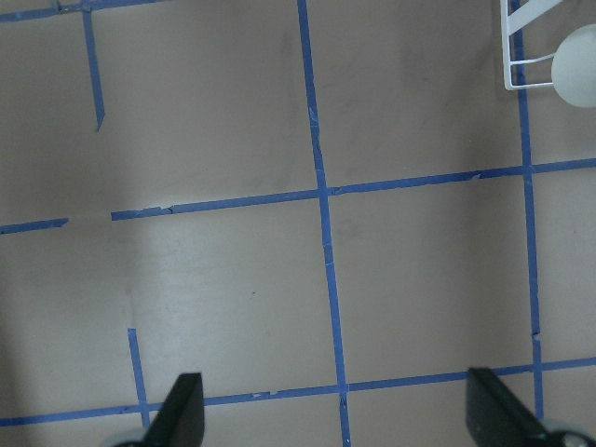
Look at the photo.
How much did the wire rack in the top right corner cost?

Can't tell from the photo

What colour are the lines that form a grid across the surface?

The grid lines are blue.

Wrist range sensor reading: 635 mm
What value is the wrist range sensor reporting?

The wrist range sensor is reporting 635 mm.

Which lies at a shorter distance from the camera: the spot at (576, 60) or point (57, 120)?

spot at (576, 60)

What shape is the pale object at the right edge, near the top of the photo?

Rounded, like a disc

